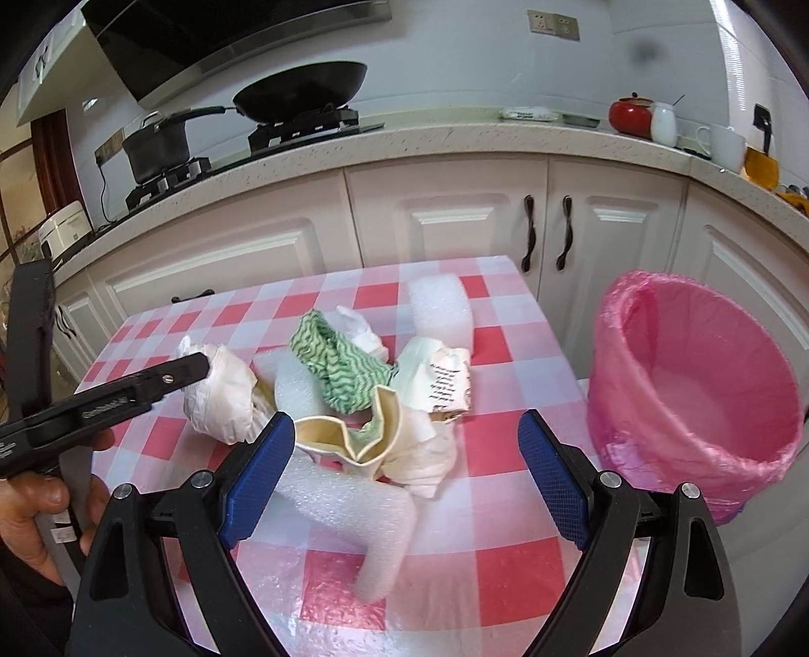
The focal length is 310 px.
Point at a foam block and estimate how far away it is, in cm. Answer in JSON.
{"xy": [440, 309], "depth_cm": 26.1}
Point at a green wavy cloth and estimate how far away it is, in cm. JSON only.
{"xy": [344, 364], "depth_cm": 22.0}
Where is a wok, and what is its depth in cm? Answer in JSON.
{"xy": [304, 91], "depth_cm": 44.5}
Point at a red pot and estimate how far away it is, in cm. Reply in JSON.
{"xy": [630, 114], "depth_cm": 48.9}
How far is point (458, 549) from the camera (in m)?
0.17
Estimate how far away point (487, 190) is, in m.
0.40
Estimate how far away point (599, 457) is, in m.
0.19
